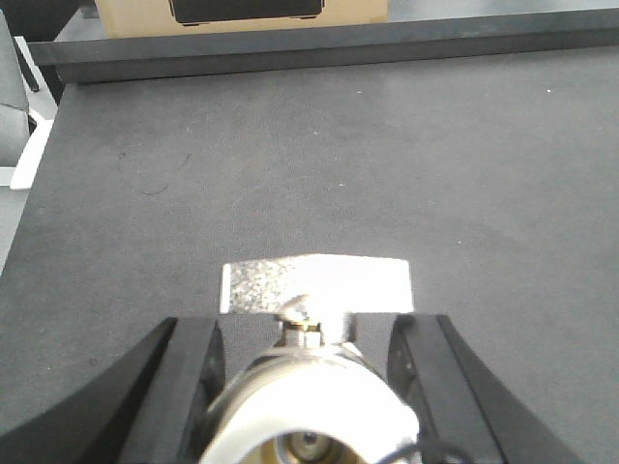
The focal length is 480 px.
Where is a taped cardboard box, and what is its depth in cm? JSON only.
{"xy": [128, 18], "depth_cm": 73.3}
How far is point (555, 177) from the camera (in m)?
0.676
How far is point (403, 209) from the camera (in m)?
0.637
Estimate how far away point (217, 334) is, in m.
0.110
